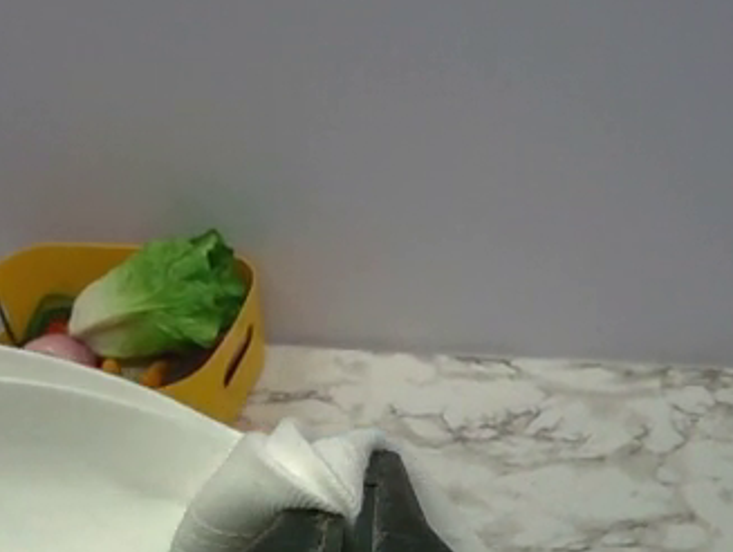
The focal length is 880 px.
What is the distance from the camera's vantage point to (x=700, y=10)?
0.670 metres

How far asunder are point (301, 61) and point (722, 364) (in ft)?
1.653

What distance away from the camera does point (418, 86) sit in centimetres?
76.1

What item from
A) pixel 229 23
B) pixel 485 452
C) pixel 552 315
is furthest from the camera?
pixel 552 315

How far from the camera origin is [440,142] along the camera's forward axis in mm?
788

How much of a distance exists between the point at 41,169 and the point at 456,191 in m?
0.420

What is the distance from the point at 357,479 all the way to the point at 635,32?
642mm

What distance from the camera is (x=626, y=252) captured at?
81.4 centimetres

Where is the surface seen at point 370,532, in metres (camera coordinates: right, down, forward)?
(0.001, 0.030, 0.102)

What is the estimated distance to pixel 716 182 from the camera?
752mm

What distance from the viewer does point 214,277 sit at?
83.6 cm

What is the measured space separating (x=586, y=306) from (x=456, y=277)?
0.431 feet

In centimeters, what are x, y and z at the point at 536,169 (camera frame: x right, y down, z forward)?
(15.1, -9.3, 78.4)

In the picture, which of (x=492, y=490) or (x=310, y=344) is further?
(x=310, y=344)

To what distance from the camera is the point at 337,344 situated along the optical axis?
967 millimetres

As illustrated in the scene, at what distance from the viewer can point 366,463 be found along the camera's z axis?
133 mm

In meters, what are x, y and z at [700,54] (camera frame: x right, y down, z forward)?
(0.259, -0.171, 0.689)

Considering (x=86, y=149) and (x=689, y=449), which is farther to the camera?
(x=86, y=149)

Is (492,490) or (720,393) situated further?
(720,393)

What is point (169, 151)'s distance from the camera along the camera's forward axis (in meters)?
0.859

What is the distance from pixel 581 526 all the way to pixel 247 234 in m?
0.430

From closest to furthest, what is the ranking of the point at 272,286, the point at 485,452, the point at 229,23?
the point at 229,23, the point at 485,452, the point at 272,286

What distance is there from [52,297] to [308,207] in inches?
13.16
